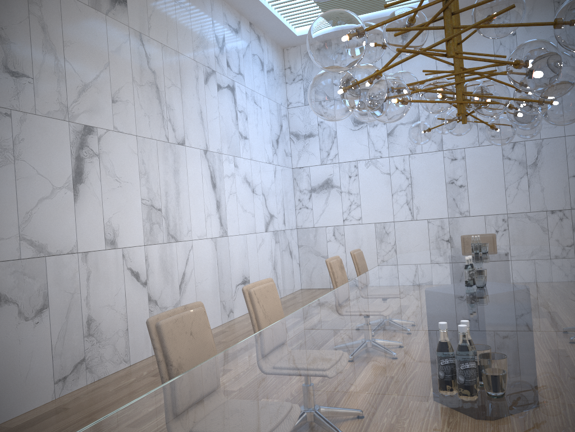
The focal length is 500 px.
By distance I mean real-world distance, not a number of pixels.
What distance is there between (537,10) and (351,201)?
4639 mm

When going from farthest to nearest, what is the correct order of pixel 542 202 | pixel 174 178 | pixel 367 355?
pixel 542 202 > pixel 174 178 > pixel 367 355

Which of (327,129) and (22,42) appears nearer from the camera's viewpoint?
(22,42)

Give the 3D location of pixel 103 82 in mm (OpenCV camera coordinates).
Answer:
(-1932, -1397, 5215)

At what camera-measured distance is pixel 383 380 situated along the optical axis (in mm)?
1668

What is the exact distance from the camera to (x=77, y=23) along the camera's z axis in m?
4.93

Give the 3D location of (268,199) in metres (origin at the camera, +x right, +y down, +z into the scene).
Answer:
(-0.34, -0.29, 9.05)

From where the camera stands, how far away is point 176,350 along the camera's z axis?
2367 mm

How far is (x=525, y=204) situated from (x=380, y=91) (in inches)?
274

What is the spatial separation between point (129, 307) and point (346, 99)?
376 centimetres

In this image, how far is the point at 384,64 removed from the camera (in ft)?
31.5

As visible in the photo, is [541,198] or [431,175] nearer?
[541,198]

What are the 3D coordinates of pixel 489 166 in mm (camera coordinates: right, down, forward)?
(3627, -893, 8947)

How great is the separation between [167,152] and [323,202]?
177 inches

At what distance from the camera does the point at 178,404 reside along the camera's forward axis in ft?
5.20

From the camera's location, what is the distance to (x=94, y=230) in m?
4.94

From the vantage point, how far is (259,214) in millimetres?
8635

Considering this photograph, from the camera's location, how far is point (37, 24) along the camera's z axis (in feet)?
14.7

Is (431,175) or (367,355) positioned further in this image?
(431,175)

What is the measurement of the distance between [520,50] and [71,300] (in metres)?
4.13

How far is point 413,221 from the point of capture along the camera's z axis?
944 centimetres

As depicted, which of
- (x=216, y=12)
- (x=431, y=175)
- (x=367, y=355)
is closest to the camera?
(x=367, y=355)

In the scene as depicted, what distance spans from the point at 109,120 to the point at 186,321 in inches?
135
